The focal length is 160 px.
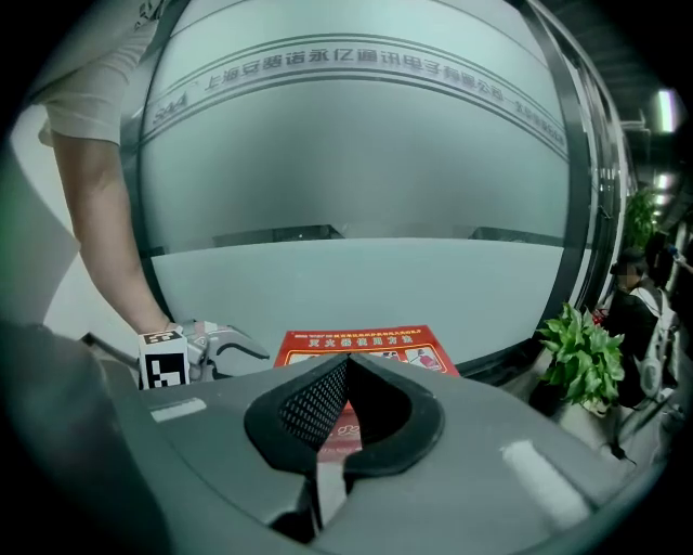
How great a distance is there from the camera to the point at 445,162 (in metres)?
0.37

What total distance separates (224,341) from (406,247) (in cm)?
47.6

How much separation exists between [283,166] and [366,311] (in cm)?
47.9

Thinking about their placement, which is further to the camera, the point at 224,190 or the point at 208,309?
the point at 208,309

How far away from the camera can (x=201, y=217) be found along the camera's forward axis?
0.39 meters

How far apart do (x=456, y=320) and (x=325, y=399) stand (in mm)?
627

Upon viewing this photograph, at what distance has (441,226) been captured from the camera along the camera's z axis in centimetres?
44.4

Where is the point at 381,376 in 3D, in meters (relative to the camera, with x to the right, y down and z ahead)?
(0.017, 0.053, 0.074)

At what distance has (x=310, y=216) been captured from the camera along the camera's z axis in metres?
0.42

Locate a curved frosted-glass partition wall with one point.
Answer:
(357, 162)

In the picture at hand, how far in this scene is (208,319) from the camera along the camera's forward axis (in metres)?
0.48

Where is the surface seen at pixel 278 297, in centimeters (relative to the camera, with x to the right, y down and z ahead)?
(-21.0, 7.4, 47.0)

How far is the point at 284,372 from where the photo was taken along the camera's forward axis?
0.248 ft

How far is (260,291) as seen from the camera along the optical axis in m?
0.46

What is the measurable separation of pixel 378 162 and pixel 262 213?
338mm

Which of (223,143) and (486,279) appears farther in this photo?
(486,279)

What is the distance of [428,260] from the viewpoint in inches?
18.62
